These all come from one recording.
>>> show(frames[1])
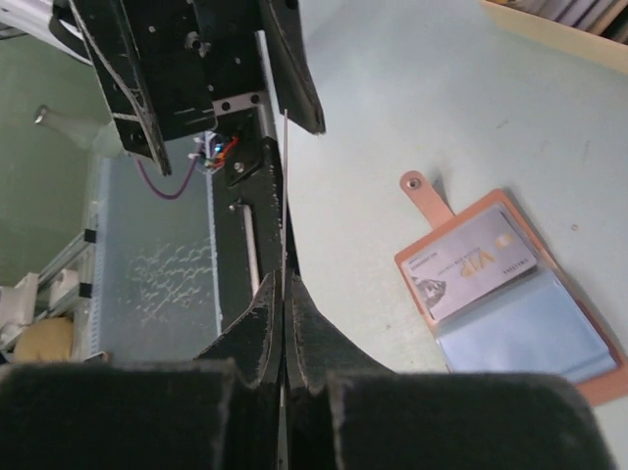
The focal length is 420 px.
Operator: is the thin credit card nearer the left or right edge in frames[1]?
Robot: right
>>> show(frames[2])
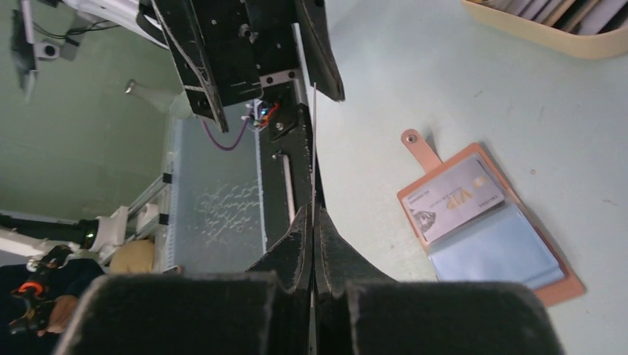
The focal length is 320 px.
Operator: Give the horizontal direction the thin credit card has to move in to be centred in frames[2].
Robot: left
